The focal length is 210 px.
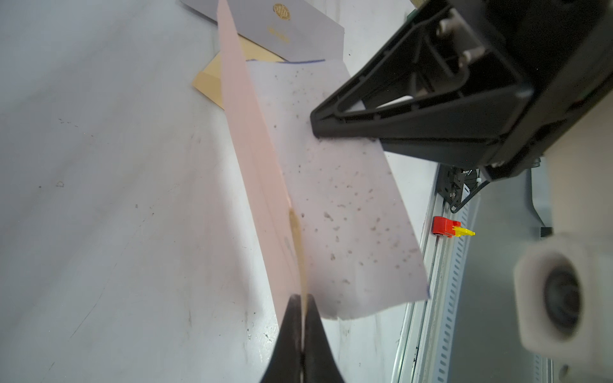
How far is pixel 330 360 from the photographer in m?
0.062

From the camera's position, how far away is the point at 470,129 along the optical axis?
0.082 meters

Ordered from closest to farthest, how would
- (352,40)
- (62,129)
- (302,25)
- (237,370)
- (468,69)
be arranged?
(468,69) → (62,129) → (237,370) → (302,25) → (352,40)

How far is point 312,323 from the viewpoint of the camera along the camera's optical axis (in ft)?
0.248

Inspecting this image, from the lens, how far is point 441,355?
1.152ft

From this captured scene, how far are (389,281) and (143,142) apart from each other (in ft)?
0.754

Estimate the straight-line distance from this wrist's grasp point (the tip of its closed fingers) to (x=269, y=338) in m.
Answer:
0.172

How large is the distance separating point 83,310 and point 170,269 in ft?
0.197

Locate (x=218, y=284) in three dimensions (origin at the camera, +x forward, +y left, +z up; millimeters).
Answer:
(213, 85, -91)

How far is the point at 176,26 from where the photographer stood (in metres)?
0.231

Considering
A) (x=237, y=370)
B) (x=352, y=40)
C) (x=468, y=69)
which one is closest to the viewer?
(x=468, y=69)

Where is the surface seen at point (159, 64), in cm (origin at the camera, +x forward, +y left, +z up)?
(21.7, 14.6, 11.6)

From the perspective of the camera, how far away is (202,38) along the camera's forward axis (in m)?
0.242

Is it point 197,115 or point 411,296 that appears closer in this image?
point 411,296

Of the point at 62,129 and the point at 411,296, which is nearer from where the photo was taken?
the point at 411,296

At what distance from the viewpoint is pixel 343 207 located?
96 mm

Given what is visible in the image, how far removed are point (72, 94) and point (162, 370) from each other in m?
0.233

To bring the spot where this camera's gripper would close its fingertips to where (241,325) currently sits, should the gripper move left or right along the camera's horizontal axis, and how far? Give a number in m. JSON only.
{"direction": "left", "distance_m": 0.063}

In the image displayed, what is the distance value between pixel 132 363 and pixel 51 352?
5.2 cm

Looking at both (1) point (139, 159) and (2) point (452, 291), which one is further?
(2) point (452, 291)

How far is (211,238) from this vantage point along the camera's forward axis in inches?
8.50

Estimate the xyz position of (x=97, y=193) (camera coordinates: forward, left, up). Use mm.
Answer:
(180, 173, -6)

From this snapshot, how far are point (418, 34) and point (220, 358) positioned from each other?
0.907 feet

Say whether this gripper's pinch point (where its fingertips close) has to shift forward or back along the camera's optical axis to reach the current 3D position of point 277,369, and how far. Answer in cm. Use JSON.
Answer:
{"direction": "back", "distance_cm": 3.6}

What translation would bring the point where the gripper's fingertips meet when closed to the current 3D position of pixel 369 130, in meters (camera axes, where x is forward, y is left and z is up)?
(0.001, -0.029, 0.074)

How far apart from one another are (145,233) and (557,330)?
0.822 ft

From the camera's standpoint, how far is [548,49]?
0.061 metres
